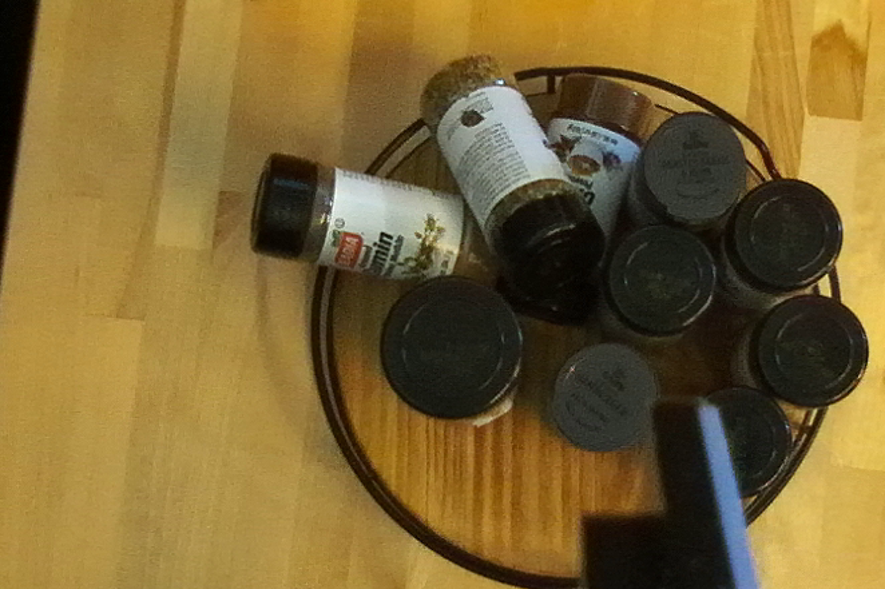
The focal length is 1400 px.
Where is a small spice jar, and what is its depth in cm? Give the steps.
Location: (800, 359)
Edge pixels: (754, 323), (862, 377)
Size in pixels = √((862 - 754)² + (377 - 323)²) = 121 px
Real size ≈ 4.6 cm
Distance = focal length · real size / size in pixels = 1400 · 4.6 / 121 = 53.2 cm
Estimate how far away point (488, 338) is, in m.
0.531
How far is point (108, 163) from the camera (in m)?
0.690
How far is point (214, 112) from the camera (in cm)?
69.2
